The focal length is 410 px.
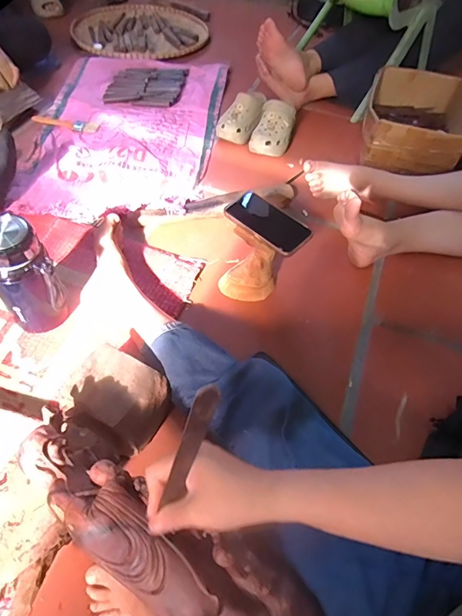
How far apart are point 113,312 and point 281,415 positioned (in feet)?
1.262

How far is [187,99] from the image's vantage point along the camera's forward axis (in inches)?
48.03

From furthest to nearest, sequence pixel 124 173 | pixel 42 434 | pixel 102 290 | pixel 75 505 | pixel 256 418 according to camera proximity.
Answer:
pixel 124 173
pixel 102 290
pixel 256 418
pixel 42 434
pixel 75 505

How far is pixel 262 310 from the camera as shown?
31.84 inches

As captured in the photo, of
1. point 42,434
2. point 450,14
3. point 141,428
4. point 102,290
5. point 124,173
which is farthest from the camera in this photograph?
point 450,14

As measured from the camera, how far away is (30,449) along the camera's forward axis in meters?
0.455

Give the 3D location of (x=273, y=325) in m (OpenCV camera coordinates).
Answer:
(0.084, 0.033, 0.797)

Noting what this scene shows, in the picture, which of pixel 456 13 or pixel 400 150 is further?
pixel 456 13

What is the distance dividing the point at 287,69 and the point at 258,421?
1015mm

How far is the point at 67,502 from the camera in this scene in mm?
413

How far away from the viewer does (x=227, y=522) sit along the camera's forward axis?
0.346m

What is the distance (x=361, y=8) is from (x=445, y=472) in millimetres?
1254

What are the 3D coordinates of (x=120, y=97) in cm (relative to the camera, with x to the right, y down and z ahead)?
(-33.2, -63.3, 120.6)

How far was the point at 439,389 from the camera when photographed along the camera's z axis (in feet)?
2.384

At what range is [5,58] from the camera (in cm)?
109.7

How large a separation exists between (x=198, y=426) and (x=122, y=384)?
0.953ft

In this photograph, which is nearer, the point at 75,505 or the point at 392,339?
the point at 75,505

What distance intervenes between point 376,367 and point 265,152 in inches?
24.81

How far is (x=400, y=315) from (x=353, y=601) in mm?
632

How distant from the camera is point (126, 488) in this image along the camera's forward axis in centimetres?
42.6

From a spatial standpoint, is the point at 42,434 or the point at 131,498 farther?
the point at 42,434

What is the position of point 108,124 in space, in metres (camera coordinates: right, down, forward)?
(-0.341, -0.512, 1.123)

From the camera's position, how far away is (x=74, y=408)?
0.578 metres
